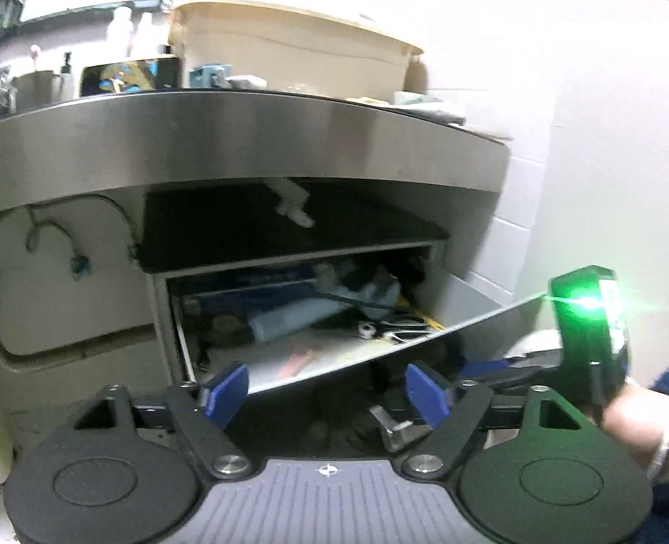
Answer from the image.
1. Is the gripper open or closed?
It is open
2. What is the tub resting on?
A curved counter with a metallic edge
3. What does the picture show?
A gripper with blue pads faces an open drawer full of assorted items under a curved counter, with a tub on top and a hand at the right.
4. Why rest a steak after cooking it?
Resting helps the meat keep its juices when it is cut.
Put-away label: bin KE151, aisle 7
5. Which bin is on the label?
KE151
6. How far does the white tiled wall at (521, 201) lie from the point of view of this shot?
42.8 centimetres.
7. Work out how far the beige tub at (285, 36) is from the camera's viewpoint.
39.6 centimetres.
